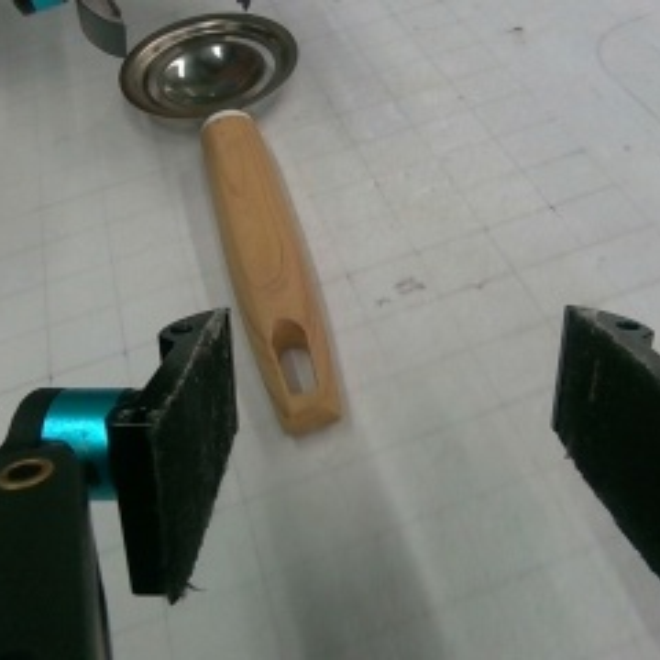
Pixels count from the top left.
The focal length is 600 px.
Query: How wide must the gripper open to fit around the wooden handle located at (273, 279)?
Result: 23 mm or so.
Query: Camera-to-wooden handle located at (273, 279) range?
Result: Estimated at 169 mm.
